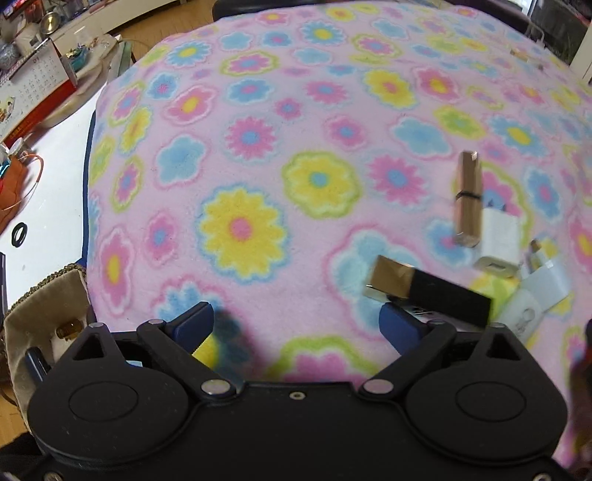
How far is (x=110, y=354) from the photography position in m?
0.07

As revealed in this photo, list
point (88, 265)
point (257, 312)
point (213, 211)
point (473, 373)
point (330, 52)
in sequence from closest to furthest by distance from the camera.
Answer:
point (473, 373), point (257, 312), point (213, 211), point (88, 265), point (330, 52)

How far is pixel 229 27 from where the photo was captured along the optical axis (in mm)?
322

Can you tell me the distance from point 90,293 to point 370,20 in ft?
1.77

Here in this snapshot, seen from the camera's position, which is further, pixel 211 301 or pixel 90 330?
pixel 211 301

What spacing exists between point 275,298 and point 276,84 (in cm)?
20.1

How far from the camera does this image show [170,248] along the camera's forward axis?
0.17 metres

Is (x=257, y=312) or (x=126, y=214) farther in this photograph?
(x=126, y=214)

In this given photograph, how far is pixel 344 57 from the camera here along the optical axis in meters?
0.28

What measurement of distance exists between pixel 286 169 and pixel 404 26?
1.291ft

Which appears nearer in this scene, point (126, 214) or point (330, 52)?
point (126, 214)

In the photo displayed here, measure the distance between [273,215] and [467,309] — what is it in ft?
0.43

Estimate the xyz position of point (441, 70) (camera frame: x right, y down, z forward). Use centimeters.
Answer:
(17.5, -21.0, 25.8)

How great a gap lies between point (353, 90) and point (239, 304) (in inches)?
8.47

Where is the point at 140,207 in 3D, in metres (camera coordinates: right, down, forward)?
(-0.126, -0.027, 0.192)

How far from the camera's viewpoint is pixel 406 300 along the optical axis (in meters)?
0.14

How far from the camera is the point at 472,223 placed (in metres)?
0.15

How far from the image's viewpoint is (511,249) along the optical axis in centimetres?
14.1

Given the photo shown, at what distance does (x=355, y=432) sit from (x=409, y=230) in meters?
0.15

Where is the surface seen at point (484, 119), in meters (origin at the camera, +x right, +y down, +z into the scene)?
(0.189, -0.125, 0.214)

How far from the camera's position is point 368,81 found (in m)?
0.24

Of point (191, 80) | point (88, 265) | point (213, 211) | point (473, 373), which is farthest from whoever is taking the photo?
point (191, 80)

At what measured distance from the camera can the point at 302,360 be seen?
0.14 metres
